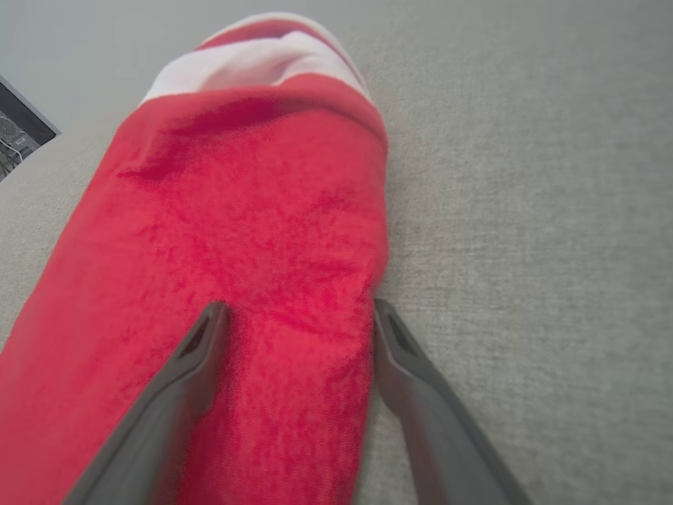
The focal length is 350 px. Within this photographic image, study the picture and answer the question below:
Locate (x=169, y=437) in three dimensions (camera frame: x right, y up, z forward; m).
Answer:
(-0.032, -0.035, 0.060)

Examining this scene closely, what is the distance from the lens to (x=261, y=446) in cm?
7.8

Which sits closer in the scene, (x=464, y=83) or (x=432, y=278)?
(x=432, y=278)

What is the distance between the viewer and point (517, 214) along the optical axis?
10.0 centimetres

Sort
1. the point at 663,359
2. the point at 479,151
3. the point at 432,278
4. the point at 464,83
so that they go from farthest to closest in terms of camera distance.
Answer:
the point at 464,83, the point at 479,151, the point at 432,278, the point at 663,359

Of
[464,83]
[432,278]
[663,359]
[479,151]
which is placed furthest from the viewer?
[464,83]

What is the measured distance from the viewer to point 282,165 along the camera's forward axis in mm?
100

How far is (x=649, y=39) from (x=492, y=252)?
10.1 cm

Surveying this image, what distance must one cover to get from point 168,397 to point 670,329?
0.336 ft

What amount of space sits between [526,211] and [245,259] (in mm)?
79

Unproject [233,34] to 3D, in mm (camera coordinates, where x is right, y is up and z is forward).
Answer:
(-34, 72, 116)

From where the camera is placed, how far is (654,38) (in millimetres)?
127

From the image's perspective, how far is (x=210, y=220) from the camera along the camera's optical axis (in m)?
0.11

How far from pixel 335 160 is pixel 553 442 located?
8.1 cm

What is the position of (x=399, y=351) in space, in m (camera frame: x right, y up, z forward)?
(0.014, -0.023, 0.081)

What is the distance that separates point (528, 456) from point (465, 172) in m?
0.08

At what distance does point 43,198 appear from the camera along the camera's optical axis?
271 mm

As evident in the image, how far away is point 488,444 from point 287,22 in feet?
0.41

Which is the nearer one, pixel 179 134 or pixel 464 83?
pixel 179 134

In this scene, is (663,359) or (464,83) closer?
(663,359)

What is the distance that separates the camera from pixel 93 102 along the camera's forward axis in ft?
2.40

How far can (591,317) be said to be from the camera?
7.9cm

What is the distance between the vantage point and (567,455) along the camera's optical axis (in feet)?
0.22
